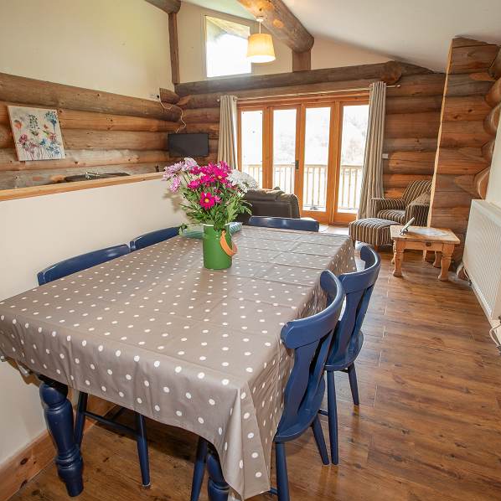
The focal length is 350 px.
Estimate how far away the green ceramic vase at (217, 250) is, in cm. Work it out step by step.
Endpoints: (212, 226), (212, 270)
True size: about 19.8 cm
Size in the image = 270 - 226 = 44 px
Depth = focal length * true size / size in the image = 350 * 19.8 / 44 = 157.5 cm
